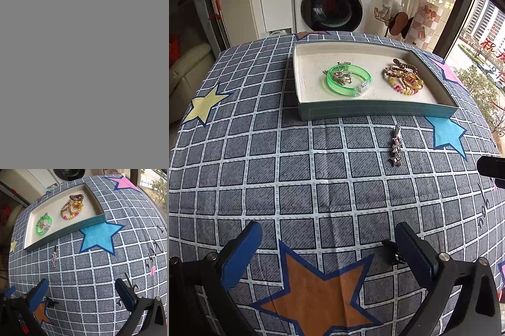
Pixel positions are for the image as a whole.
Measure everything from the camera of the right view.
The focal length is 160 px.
Of the star clip at (397, 151) and the small black clip at (393, 252), which one is farther from the camera? Answer in a sentence. -> It would be the star clip.
Estimate depth: the table at (301, 181). Round it. Tell me briefly. -> 18 cm or so.
From this vantage point, how far off is the blue star at (447, 133)? Round it. Tell me briefly. -> About 24 cm from the camera.
distance from camera to the orange star at (316, 292)? Round it. Tell me briefly. -> Roughly 13 cm from the viewpoint.
